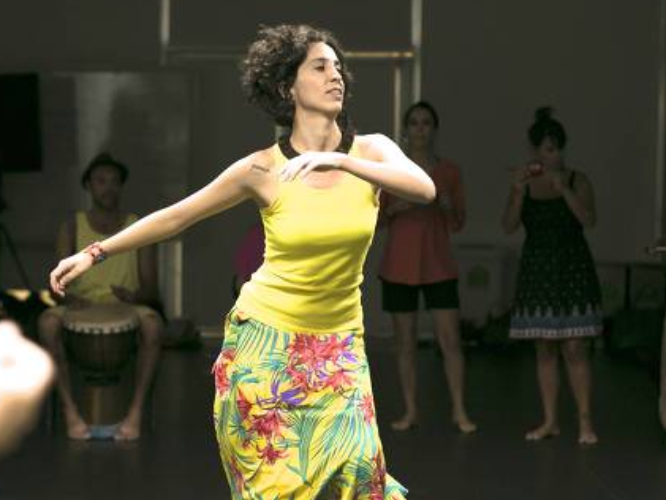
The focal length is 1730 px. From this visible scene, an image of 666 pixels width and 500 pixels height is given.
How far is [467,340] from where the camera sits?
1268 centimetres

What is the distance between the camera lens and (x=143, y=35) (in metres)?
13.1

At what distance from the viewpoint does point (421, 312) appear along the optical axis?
13.1 m

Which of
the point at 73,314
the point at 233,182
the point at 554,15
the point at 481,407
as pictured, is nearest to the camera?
the point at 233,182

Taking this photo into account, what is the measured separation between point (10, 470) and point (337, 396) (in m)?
3.12

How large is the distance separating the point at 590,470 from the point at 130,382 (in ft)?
11.0

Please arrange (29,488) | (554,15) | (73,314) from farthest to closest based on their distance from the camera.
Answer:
(554,15) → (73,314) → (29,488)

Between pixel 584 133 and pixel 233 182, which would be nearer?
pixel 233 182

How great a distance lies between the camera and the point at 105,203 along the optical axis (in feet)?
26.2

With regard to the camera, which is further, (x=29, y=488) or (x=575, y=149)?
(x=575, y=149)

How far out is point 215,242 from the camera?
13247 millimetres

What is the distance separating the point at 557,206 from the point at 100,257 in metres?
4.06

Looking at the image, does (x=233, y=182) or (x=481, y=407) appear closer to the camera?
(x=233, y=182)

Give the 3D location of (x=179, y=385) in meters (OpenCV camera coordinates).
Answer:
(-0.89, 0.79, 10.02)

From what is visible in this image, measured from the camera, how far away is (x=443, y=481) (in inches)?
265

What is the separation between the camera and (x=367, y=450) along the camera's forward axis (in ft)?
13.1

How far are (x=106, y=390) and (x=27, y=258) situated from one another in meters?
5.35

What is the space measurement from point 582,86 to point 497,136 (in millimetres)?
745

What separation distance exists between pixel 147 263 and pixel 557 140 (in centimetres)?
192

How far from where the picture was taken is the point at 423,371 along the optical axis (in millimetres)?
10931

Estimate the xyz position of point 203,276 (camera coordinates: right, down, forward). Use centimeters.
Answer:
(-100, 20, 1324)

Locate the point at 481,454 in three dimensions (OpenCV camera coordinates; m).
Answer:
(0.64, 0.88, 7.41)

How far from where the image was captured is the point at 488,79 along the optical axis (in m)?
13.2
